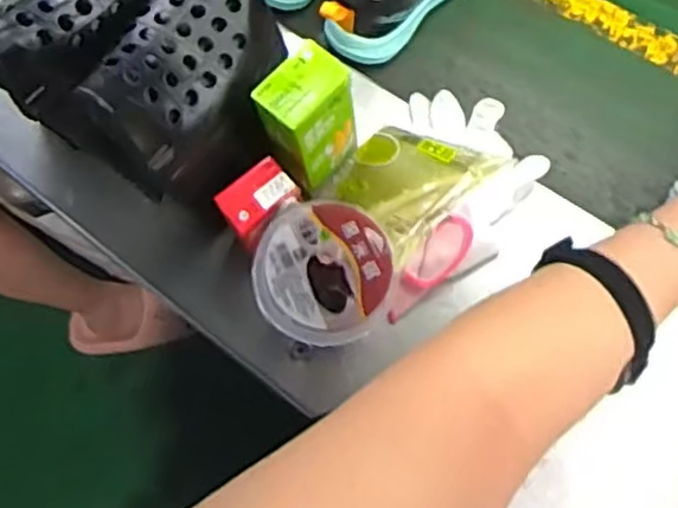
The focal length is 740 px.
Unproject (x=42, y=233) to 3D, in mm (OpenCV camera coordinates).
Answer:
(-413, -33, 1023)

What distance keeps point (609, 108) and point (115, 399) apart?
3.123ft

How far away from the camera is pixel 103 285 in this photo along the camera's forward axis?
3.717 ft

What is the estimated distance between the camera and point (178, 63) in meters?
0.453

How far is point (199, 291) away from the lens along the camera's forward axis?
1.908ft

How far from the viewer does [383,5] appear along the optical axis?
1.912ft

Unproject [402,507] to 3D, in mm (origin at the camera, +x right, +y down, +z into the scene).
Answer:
(22, 90, 299)

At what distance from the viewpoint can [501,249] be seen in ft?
1.863

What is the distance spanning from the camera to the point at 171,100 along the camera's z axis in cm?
44.5

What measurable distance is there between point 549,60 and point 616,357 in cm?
31.1

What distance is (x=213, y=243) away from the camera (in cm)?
57.2

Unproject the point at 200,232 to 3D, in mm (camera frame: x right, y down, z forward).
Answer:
(-108, -20, 575)

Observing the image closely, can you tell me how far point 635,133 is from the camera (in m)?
0.607

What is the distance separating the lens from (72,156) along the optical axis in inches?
23.01
